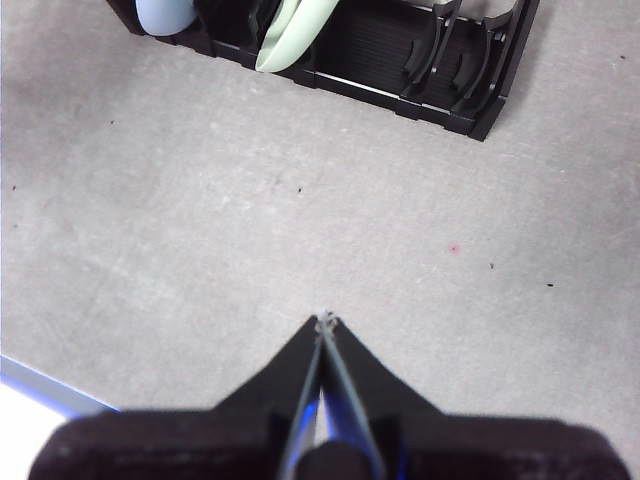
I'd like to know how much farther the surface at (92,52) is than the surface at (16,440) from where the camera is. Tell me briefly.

Just about 8.2 centimeters.

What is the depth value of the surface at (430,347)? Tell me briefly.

Somewhere near 40.8 centimeters.

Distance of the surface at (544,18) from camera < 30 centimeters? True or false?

False.

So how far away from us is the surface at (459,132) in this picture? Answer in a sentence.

The depth is 44.8 centimeters.

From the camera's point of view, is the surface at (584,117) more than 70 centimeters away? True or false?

False.

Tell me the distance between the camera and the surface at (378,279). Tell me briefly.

Somewhere near 42.5 centimeters.

